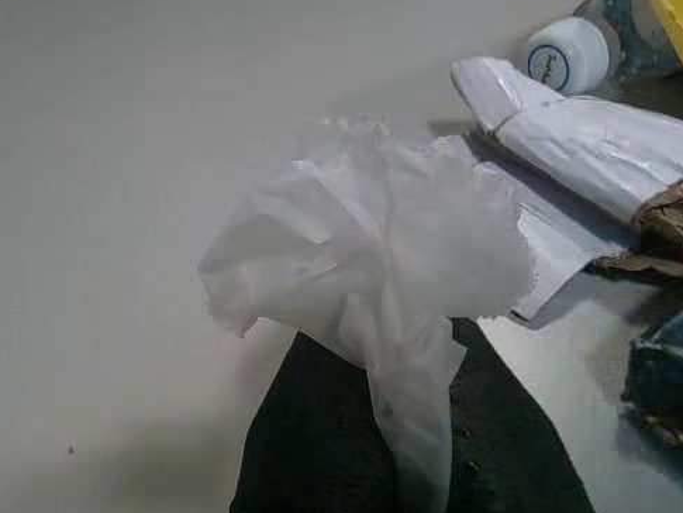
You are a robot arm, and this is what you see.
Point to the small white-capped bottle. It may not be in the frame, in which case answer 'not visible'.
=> [578, 42]
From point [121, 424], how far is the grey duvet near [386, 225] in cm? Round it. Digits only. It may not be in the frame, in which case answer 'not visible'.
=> not visible
